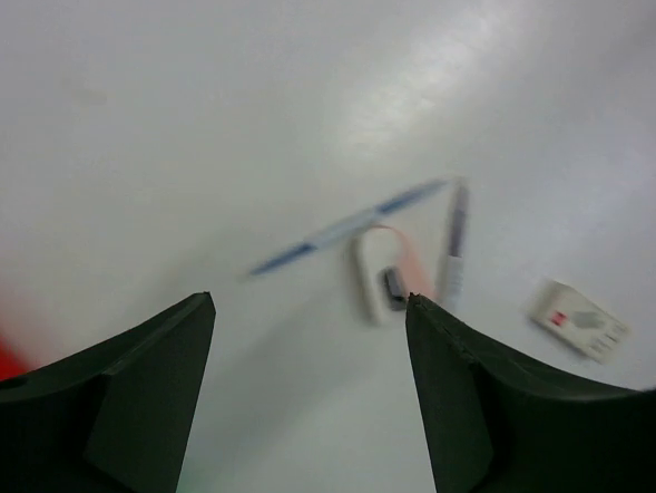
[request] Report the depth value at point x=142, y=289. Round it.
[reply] approx. 29 cm
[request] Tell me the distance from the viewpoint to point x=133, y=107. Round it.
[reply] approx. 28 cm
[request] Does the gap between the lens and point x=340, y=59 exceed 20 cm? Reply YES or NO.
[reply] YES
